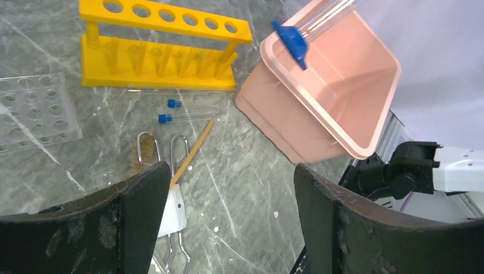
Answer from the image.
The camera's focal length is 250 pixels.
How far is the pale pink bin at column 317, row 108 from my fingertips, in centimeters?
About 19.9 cm

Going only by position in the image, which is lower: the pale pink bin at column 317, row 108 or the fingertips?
The fingertips

